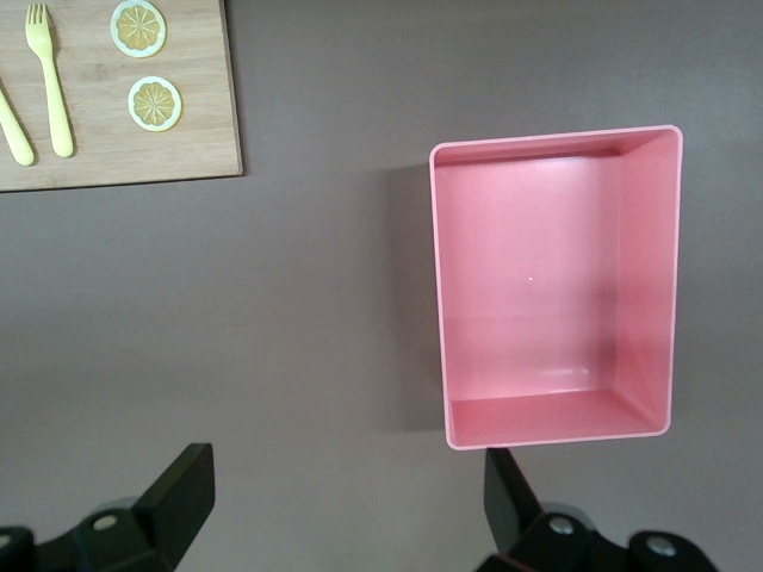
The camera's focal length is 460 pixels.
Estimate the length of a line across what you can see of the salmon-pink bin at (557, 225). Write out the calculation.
Real size ≈ 25.2 cm
Opposite edges: (437, 294), (675, 281)
Size in pixels = √((675 - 437)² + (294 - 281)²) = 238 px
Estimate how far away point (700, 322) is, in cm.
56.9
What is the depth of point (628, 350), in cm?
55.5
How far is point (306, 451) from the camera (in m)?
0.610
